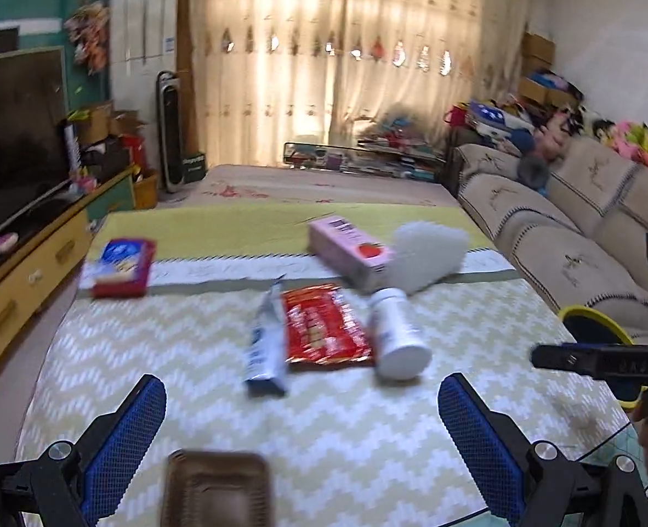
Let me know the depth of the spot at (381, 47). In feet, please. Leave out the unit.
7.8
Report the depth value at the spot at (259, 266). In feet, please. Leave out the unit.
1.3
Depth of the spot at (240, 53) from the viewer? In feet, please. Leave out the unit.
7.6
